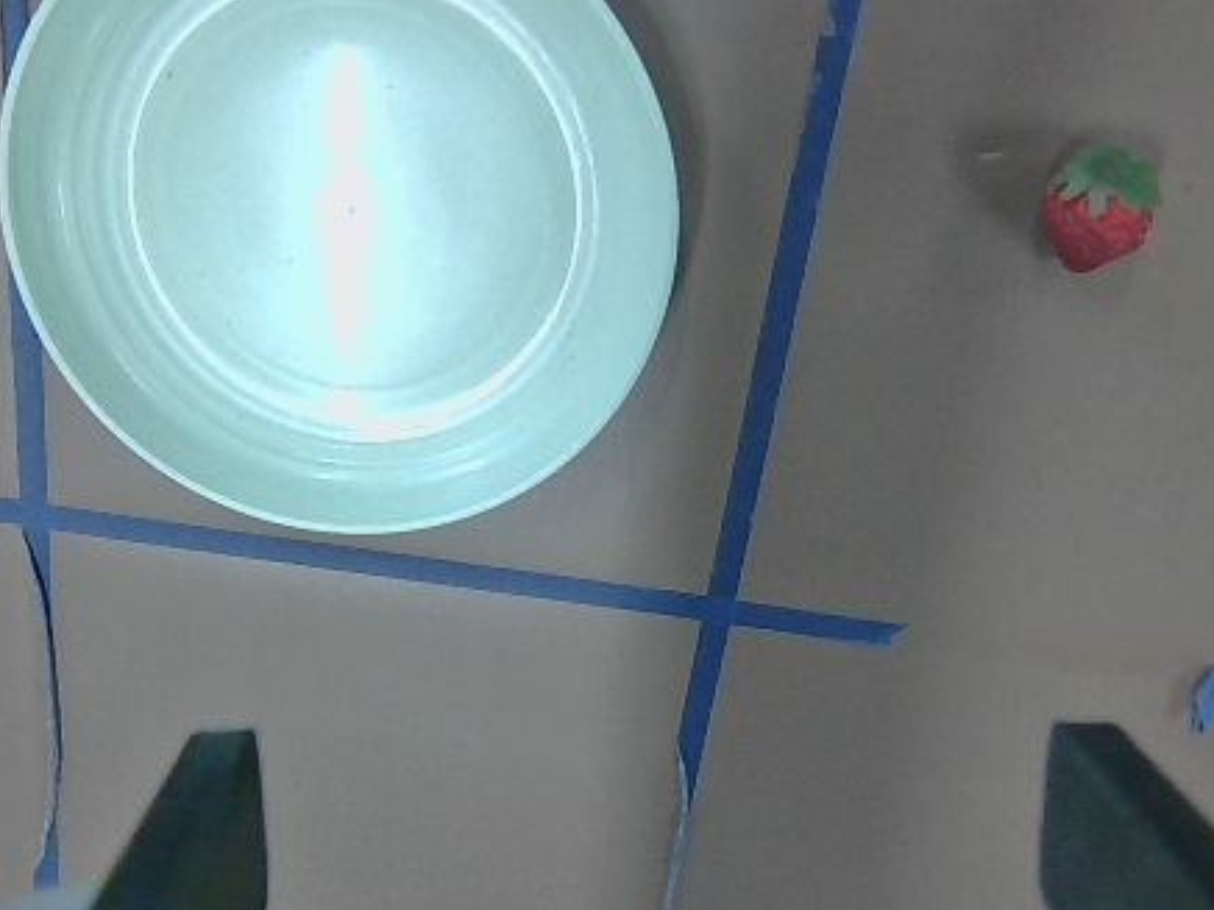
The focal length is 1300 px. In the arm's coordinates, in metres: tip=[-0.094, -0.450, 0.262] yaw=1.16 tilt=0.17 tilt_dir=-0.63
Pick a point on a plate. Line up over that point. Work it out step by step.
Plate: at (341, 173)
Where the gripper would land: (641, 282)
Gap right in the picture ≈ -0.088 m
Gap up in the picture ≈ 0.030 m
Picture right, in the arm's axes = (cos(yaw), sin(yaw)) = (cos(1.16), sin(1.16)) = (0.399, 0.917)
Picture up, in the arm's axes = (-sin(yaw), cos(yaw)) = (-0.917, 0.399)
Move = gap right × picture right + gap up × picture up = -0.088 × (0.399, 0.917) + 0.030 × (-0.917, 0.399) = (-0.063, -0.069) m
Target = tip + move = (-0.094, -0.450) + (-0.063, -0.069) = (-0.157, -0.519) m
Length of the move = √((-0.063)² + (-0.069)²) = 0.093 m
Already lined up (within 0.02 m)? 0.093 ≥ 0.02, so no
